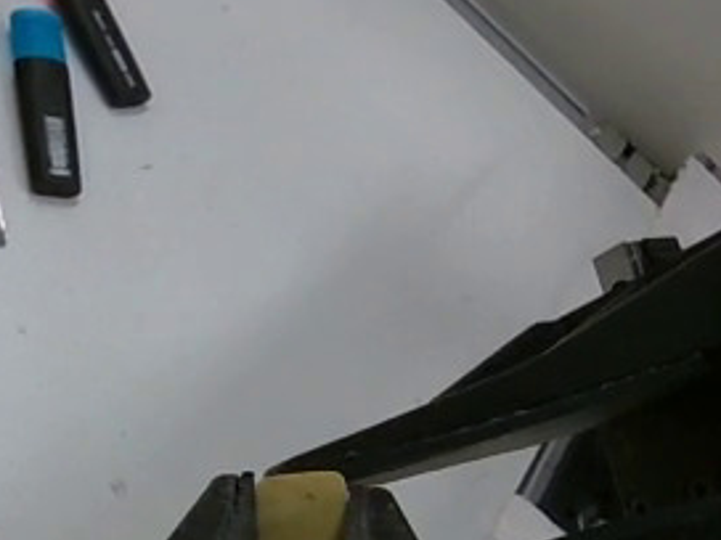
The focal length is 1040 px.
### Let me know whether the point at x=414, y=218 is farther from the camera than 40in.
no

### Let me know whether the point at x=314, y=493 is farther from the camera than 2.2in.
yes

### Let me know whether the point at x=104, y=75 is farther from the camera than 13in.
yes

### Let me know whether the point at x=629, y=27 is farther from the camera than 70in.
no

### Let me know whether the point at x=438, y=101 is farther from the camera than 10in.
yes

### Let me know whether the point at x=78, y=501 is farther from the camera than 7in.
yes

